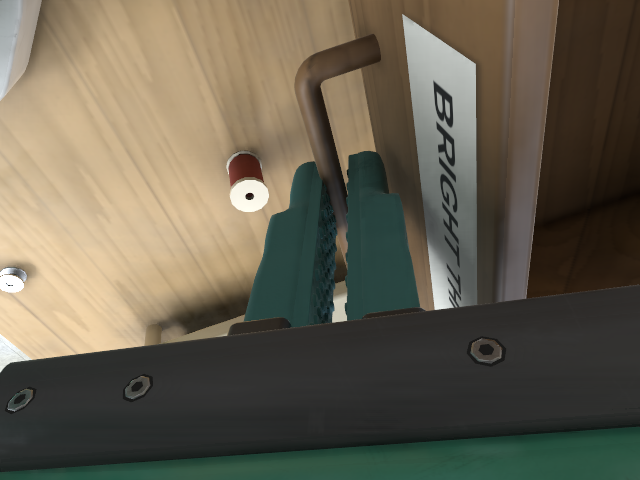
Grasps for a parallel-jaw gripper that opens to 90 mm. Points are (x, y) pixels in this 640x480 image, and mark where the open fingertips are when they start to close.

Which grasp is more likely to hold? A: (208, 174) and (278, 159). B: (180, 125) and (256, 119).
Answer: A

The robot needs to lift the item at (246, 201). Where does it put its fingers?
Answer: [[214, 180], [276, 170]]

